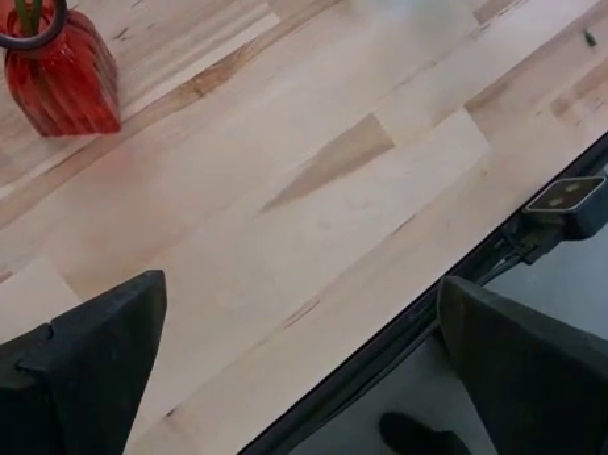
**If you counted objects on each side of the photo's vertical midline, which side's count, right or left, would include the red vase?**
left

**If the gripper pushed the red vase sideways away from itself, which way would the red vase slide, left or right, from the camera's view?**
left

